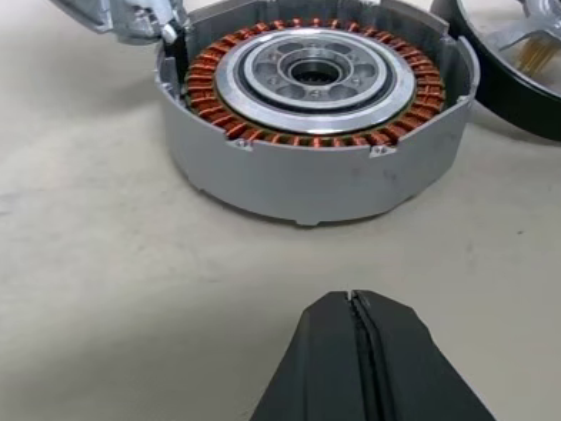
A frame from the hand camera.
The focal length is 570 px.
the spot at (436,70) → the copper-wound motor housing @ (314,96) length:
1.7 inches
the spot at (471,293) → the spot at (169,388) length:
3.0 inches
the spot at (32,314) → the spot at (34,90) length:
3.8 inches
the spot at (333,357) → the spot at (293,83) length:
4.2 inches
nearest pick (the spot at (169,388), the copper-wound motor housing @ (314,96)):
The spot at (169,388)
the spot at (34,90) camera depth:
7.9 inches
